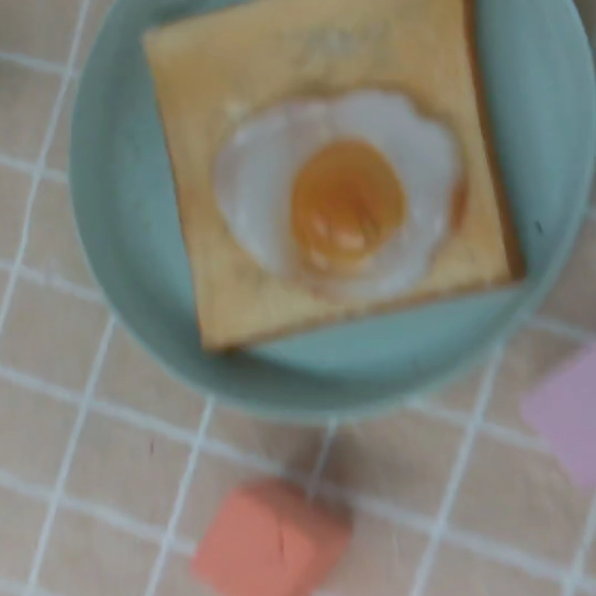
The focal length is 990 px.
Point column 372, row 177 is 2.8 centimetres above the work surface.
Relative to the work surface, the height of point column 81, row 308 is 0.0 centimetres.
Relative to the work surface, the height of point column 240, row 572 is 3.3 centimetres.
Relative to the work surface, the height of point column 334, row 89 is 2.0 centimetres.
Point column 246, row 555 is 3.3 centimetres above the work surface.
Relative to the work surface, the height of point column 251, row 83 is 2.0 centimetres.
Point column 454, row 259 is 1.9 centimetres above the work surface.
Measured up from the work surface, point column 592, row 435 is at 3.3 centimetres.
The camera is 33.2 centimetres above the work surface.
